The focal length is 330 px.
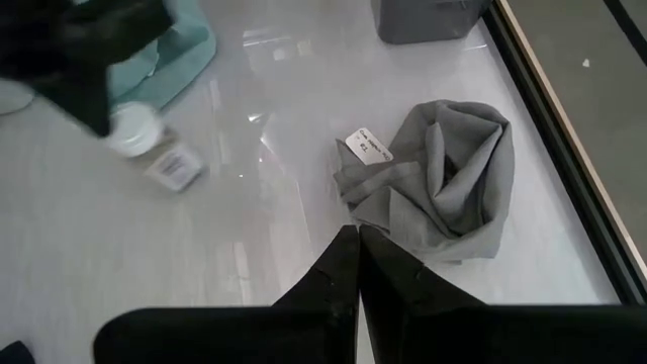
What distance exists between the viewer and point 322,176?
1.206 feet

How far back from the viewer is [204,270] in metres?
0.334

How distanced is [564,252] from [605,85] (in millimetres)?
1587

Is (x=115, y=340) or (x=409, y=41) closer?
(x=115, y=340)

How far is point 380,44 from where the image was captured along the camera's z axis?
0.428 metres

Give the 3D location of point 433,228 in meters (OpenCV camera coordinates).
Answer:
(0.094, 0.041, 0.296)

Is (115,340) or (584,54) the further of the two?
(584,54)

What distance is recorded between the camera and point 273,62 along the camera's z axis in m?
0.419

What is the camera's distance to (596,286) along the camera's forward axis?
328 mm

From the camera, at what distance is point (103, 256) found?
338 millimetres

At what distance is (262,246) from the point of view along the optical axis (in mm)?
342

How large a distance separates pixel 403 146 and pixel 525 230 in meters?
0.157

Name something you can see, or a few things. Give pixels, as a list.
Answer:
- crumpled grey cloth [444,182]

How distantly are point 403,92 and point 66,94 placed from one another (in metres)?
0.331

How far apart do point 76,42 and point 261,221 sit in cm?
21.7

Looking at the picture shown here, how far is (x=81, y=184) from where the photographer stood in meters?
0.363

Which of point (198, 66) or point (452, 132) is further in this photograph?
point (198, 66)

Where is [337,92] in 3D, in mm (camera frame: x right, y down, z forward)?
(9, -112, 404)
